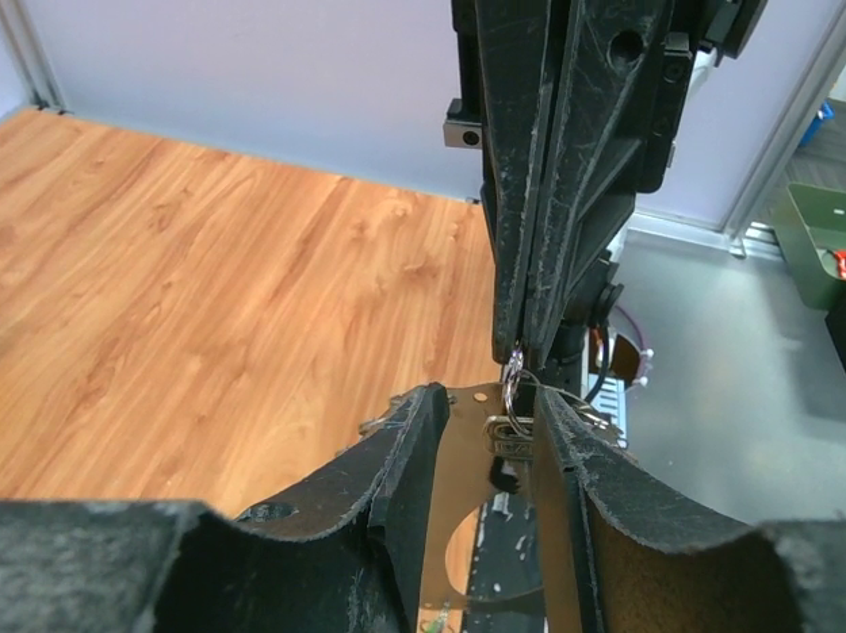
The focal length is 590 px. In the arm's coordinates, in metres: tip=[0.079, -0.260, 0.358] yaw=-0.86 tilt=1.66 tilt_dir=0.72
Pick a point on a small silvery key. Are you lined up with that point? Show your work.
Small silvery key: pixel (508, 432)
Spot straight below the gripper: (470, 458)
Gap right in the image ≈ 0.010 m
Gap up in the image ≈ 0.001 m
Image right, in the arm's axes = (cos(yaw), sin(yaw)) = (cos(-0.86), sin(-0.86)) = (0.652, -0.758)
Image up, in the arm's axes = (-sin(yaw), cos(yaw)) = (0.758, 0.652)
Move = gap right × image right + gap up × image up = 0.010 × (0.652, -0.758) + 0.001 × (0.758, 0.652) = (0.007, -0.007) m
New position = tip + move = (0.079, -0.260) + (0.007, -0.007) = (0.086, -0.267) m
Length of the move = √(0.007² + (-0.007)²) = 0.010 m
Lined up (within 0.02 m)? 0.010 < 0.02, so yes
